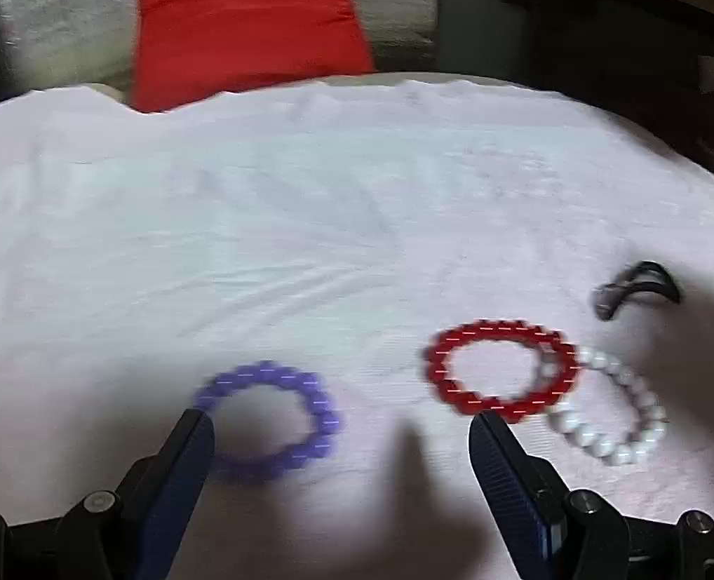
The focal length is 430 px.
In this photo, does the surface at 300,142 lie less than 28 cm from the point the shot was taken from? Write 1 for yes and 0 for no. 0
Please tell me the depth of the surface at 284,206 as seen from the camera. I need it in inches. Roughly 10.8 in from the viewpoint.
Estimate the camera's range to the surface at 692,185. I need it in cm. The camera is 31.7 cm from the surface at 692,185.
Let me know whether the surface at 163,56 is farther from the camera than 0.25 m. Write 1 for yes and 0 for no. 1
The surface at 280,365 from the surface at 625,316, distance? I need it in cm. 18.1 cm
